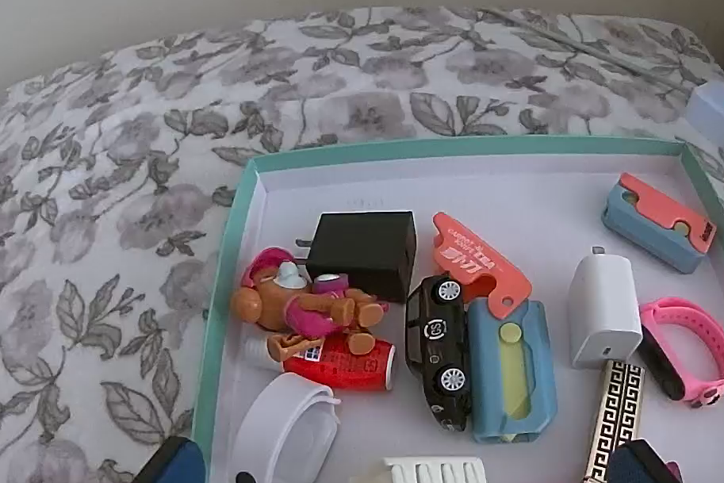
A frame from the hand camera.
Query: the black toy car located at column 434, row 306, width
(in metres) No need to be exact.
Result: 0.03 metres
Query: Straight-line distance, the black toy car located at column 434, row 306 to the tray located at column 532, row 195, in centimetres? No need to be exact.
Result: 12 centimetres
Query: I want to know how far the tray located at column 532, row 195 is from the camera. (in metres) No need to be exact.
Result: 0.30 metres
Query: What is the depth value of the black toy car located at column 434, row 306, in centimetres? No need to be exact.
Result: 22 centimetres
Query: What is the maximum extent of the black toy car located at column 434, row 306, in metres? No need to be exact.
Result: 0.07 metres
